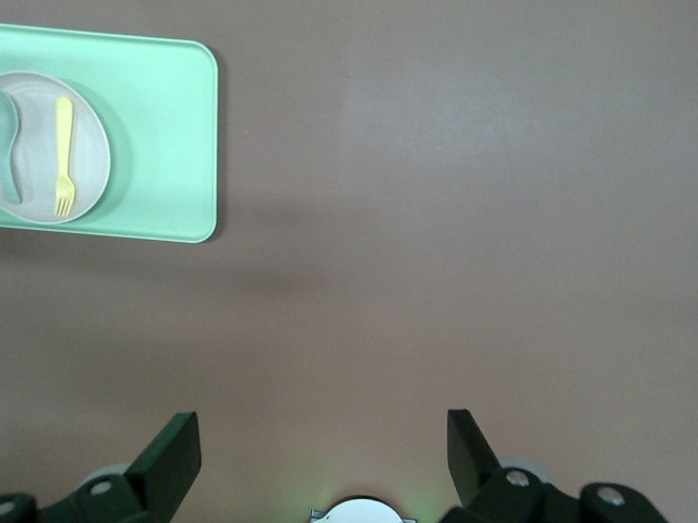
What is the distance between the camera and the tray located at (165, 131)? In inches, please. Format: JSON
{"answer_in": 22.5}

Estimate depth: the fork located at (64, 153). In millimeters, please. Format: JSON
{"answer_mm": 576}

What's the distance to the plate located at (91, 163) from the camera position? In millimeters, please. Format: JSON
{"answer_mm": 581}

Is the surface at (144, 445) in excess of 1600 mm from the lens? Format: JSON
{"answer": false}

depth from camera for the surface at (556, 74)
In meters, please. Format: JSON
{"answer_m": 0.541}

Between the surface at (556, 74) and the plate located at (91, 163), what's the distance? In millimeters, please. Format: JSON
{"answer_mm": 638}

